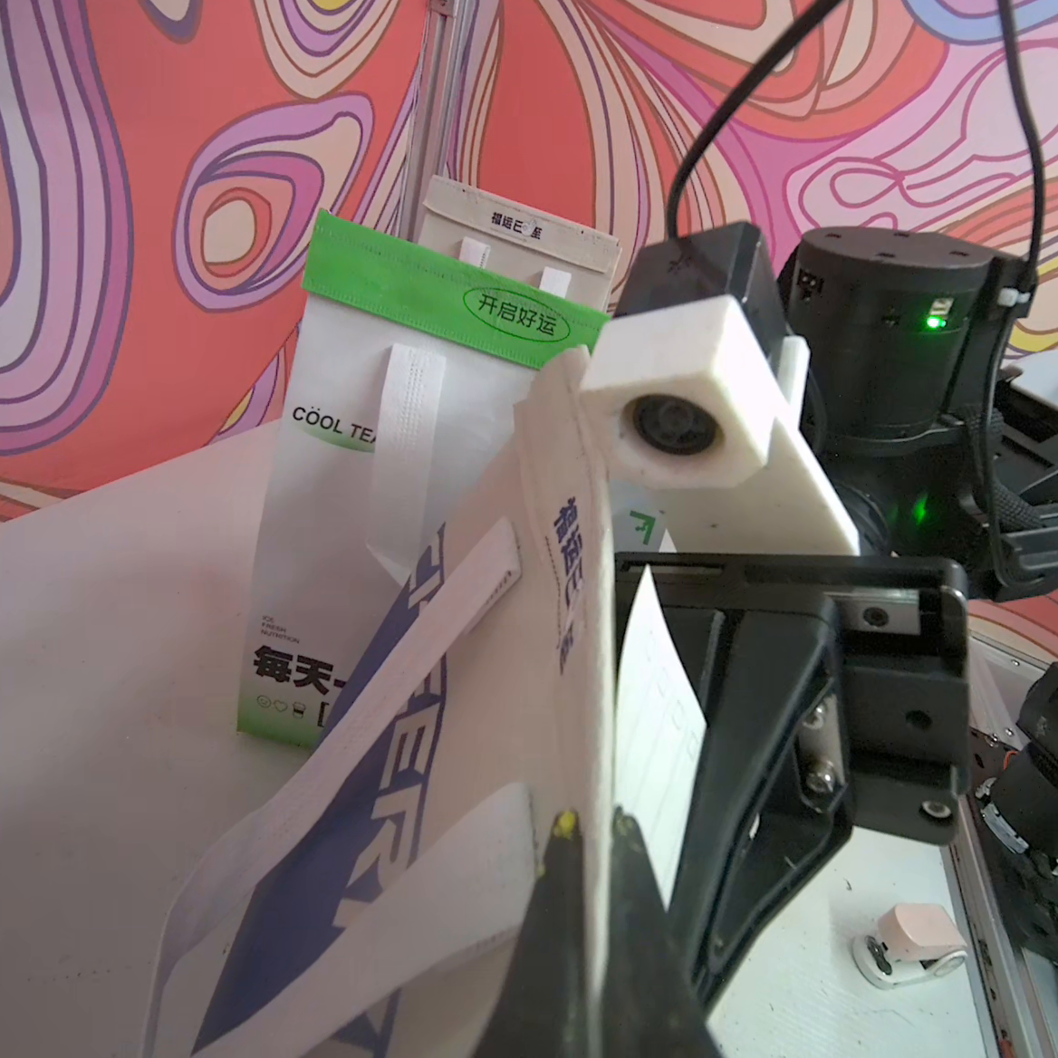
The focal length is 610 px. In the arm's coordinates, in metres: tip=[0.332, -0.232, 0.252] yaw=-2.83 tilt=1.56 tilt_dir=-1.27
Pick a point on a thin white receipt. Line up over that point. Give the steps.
Thin white receipt: at (654, 714)
Going straight down, the gripper lands at: (586, 849)
Gap right in the image ≈ 0.012 m
Gap up in the image ≈ 0.025 m
Image right, in the arm's axes = (cos(yaw), sin(yaw)) = (cos(-2.83), sin(-2.83)) = (-0.952, -0.307)
Image up, in the arm's axes = (-sin(yaw), cos(yaw)) = (0.307, -0.952)
Move = gap right × image right + gap up × image up = 0.012 × (-0.952, -0.307) + 0.025 × (0.307, -0.952) = (-0.004, -0.027) m
Goal = tip + move = (0.332, -0.232) + (-0.004, -0.027) = (0.328, -0.259) m
Distance to move = √((-0.004)² + (-0.027)²) = 0.027 m
Already lined up (within 0.02 m)? 0.027 ≥ 0.02, so no
